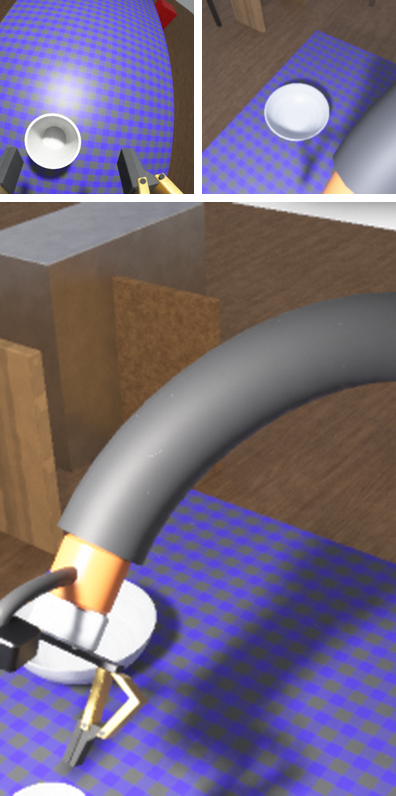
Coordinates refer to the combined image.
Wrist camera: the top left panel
- Tell me the sideways offset of the cup relative to the end effector. Answer in cm. Number only. Use signs: + is left.
= 5
- What forward distance along the gripper's axis separates the fingertips from the cup? Answer in cm. Number only.
= 13
